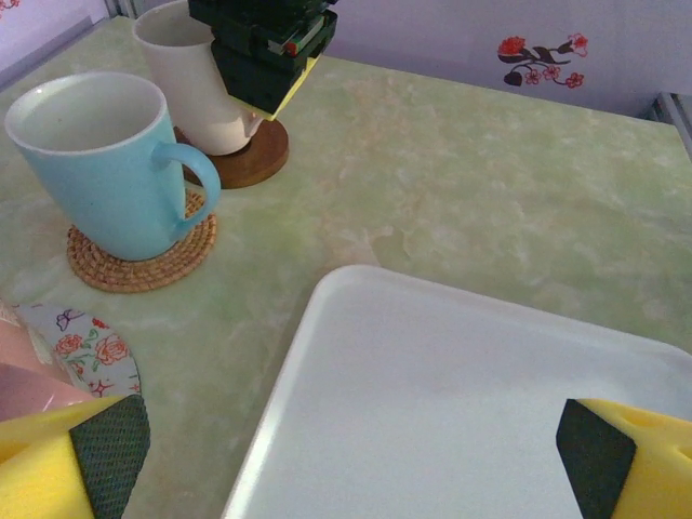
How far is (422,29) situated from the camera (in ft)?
1.779

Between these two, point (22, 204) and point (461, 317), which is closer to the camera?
point (461, 317)

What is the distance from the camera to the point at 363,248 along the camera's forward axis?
33.4 centimetres

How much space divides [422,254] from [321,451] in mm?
165

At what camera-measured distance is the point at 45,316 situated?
0.904 ft

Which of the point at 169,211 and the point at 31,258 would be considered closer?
the point at 169,211

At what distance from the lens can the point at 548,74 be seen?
1.789 feet

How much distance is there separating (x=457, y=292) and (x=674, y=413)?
0.150 metres

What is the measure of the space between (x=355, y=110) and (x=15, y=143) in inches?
12.33

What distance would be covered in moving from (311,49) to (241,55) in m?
0.045

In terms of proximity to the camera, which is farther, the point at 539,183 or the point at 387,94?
the point at 387,94

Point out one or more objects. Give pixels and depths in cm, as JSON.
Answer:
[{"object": "white cup", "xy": [193, 76], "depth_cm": 29.9}, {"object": "tray", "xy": [454, 389], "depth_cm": 26.3}, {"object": "wooden coaster", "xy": [265, 160], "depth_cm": 37.8}, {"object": "blue cup", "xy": [97, 173], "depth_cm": 22.6}]

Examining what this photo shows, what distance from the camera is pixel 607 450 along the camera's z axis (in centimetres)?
7.9

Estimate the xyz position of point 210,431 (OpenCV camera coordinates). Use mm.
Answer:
(-77, 98, 240)

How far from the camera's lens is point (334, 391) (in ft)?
0.844

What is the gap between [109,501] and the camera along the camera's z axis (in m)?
0.087

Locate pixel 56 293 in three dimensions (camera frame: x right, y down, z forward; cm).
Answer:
(-19.9, 2.4, 28.9)

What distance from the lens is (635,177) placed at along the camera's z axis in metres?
0.415
